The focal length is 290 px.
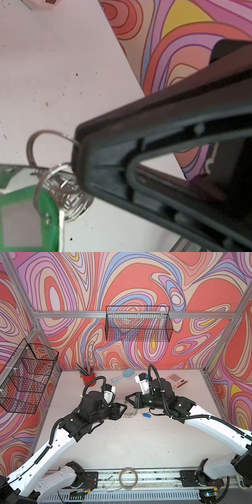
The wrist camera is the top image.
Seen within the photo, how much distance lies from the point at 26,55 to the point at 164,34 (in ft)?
1.306

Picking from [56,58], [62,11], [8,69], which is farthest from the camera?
[62,11]

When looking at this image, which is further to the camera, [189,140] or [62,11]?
[62,11]

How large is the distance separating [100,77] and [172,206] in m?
0.556

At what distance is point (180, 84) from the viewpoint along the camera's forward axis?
0.329 feet

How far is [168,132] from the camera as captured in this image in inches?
3.43

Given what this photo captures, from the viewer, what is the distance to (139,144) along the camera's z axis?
3.34 inches

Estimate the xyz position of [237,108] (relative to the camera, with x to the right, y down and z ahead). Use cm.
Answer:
(2.6, -0.4, 8.6)

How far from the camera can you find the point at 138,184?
8.7 cm

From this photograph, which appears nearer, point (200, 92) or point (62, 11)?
point (200, 92)

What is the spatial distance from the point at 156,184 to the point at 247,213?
36 millimetres

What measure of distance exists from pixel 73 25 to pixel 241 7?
339mm

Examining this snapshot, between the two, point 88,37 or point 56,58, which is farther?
point 88,37

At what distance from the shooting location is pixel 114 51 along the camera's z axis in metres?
0.714

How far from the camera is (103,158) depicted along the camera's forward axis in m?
0.082

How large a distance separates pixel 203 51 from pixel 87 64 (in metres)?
0.274

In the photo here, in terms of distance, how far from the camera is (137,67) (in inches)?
32.54

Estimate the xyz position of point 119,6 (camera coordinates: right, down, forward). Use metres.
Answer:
(-0.023, -0.306, 0.809)

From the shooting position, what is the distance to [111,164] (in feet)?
0.275

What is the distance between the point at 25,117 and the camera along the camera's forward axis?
436mm

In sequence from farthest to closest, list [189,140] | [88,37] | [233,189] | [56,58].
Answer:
[88,37] → [56,58] → [233,189] → [189,140]

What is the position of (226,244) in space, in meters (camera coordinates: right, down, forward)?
(0.027, 0.033, 0.100)

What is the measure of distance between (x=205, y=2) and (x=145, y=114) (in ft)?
2.265
